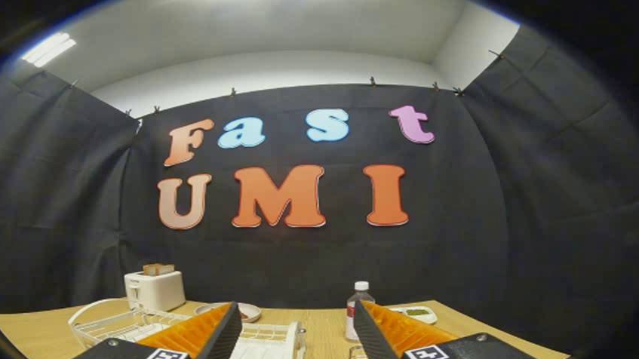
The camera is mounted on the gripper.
real distance the spot at pixel (84, 195) to the white toaster @ (155, 289) (m) = 0.714
lens-to-spot at pixel (127, 250) distance (m) = 0.830
depth at the white toaster @ (155, 289) (m) = 0.483
